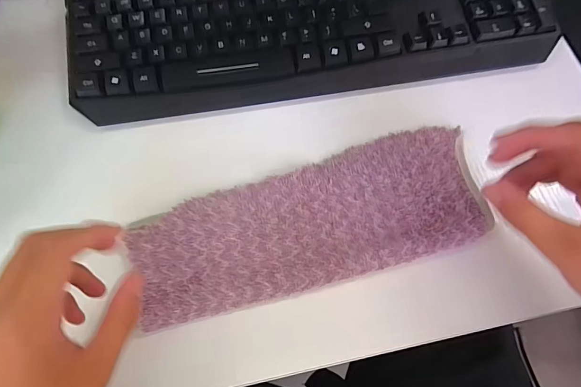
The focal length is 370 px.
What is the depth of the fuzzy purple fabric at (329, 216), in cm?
28.4
